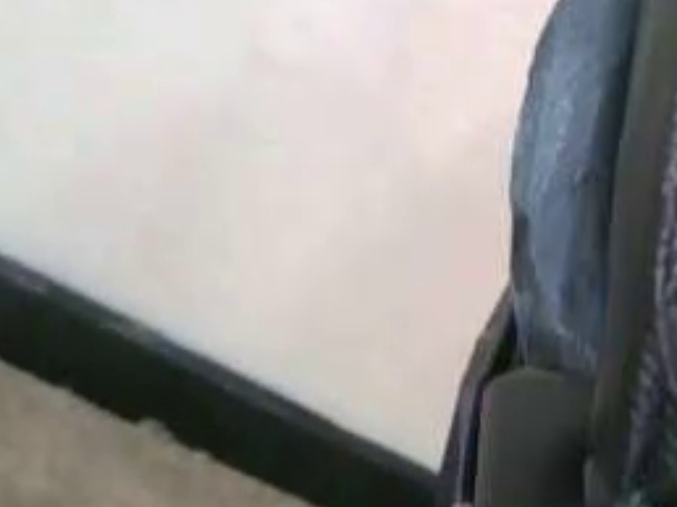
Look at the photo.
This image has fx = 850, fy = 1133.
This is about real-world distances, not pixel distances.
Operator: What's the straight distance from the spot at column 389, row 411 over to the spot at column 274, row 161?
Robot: 5.1in
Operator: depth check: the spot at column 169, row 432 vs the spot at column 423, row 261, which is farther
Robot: the spot at column 169, row 432
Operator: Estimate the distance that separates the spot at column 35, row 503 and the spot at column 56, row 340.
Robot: 3.0in
